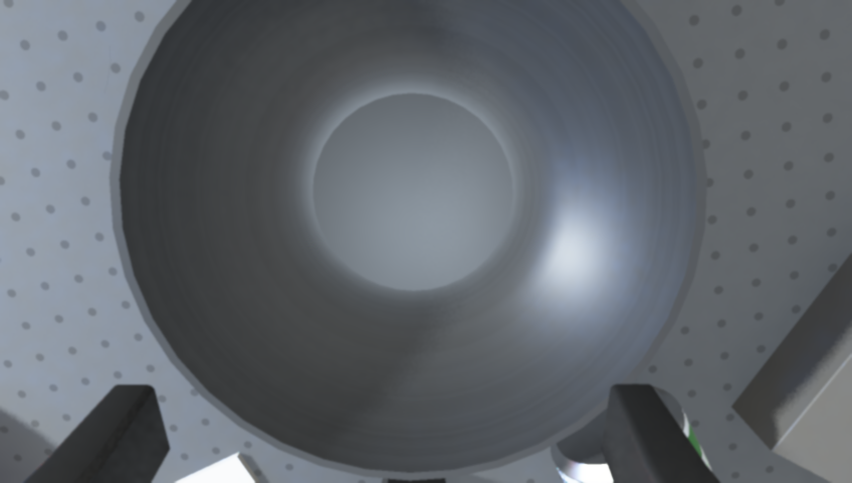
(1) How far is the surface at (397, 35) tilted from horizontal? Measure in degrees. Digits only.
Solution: 38
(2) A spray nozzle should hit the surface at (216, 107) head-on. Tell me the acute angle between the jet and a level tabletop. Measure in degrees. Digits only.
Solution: 39
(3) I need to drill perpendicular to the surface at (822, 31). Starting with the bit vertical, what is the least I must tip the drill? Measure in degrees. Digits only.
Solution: 0
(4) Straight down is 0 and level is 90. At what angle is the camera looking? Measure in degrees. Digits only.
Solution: 16
